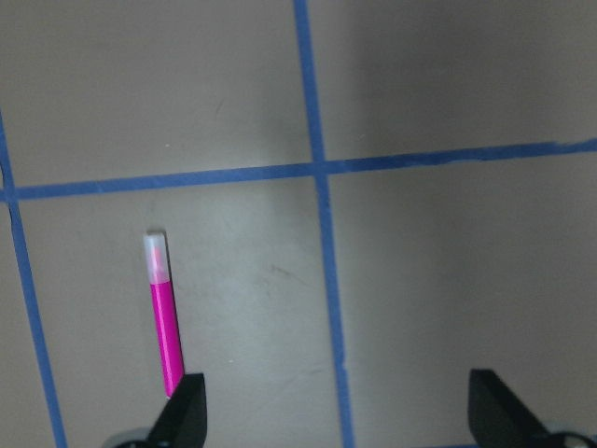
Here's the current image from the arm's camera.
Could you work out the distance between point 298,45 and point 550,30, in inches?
around 7.2 inches
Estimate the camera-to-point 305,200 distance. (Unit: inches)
around 13.1 inches
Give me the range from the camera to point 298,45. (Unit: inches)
around 12.4 inches
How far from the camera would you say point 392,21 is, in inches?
around 12.3 inches
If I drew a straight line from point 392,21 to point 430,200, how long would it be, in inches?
around 5.2 inches
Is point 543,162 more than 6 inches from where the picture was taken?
yes
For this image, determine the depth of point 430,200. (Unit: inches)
around 13.0 inches
